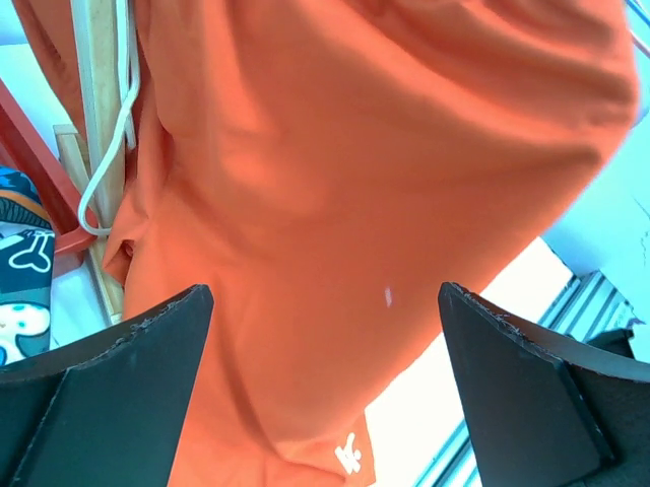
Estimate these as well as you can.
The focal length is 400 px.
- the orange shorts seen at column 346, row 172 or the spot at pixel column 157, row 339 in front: The spot at pixel column 157, row 339.
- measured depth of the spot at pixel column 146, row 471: 9.7 cm.
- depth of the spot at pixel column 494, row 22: 16.2 cm.
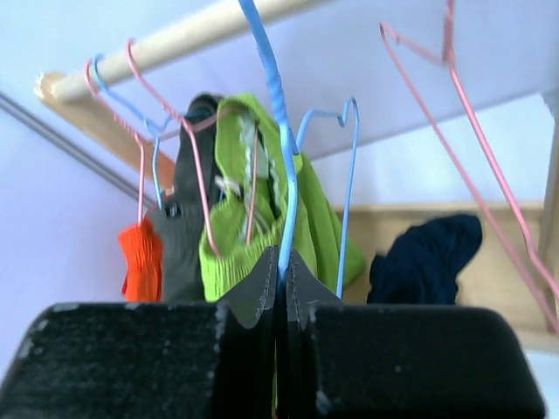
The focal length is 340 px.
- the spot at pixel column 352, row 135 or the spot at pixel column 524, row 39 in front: The spot at pixel column 524, row 39.
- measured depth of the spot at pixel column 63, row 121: 90.8 cm.
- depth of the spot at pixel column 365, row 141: 87.3 cm.
